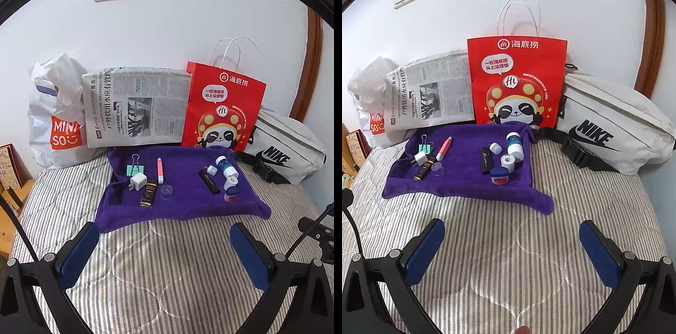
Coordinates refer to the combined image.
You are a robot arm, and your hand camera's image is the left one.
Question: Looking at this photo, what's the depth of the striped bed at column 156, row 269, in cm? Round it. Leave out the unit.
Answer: 22

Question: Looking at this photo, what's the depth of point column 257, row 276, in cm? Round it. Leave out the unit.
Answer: 6

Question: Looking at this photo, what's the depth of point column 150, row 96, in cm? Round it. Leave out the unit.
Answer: 36

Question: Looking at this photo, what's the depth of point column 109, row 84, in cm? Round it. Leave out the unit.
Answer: 33

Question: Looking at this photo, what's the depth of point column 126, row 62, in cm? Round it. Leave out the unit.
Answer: 36

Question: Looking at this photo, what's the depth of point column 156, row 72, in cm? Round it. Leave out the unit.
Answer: 33

